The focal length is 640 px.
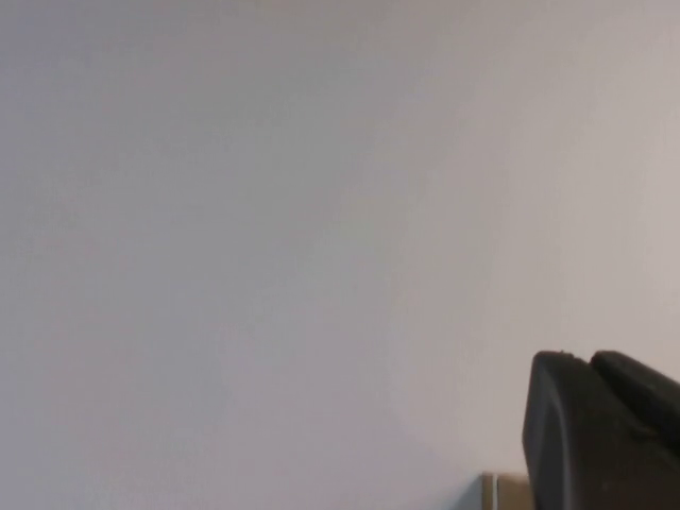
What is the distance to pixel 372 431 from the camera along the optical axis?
25.67 inches

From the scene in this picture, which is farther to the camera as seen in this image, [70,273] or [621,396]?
[70,273]

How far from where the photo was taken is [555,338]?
670 mm

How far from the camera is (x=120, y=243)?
64.1 centimetres

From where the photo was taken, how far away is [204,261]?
2.119 ft

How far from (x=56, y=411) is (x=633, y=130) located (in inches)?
25.58

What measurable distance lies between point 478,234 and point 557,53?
0.207 metres

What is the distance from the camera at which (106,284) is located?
63.9cm

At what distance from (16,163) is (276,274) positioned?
27.5 cm

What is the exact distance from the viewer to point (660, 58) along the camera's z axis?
68.9 cm

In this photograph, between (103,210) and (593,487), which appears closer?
(593,487)

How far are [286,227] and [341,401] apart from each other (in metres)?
0.184

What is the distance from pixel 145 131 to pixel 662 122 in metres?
0.535

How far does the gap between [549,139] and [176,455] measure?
0.495m

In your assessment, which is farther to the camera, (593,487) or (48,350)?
(48,350)

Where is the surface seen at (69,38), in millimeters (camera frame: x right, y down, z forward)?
(-269, -219, 642)

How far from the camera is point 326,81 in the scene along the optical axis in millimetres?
661

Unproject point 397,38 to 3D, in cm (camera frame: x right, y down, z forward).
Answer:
(5.7, -22.9, 66.8)

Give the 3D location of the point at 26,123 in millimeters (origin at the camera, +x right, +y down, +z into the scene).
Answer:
(-309, -135, 638)

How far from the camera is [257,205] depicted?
0.651m

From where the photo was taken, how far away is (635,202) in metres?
0.682
